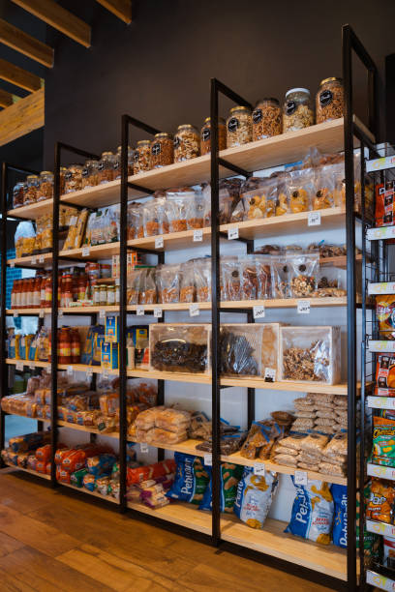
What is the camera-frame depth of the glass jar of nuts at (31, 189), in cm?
395.3
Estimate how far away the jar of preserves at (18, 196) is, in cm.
404.3
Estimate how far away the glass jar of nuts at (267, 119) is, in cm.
242.4
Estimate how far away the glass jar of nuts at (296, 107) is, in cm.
232.6
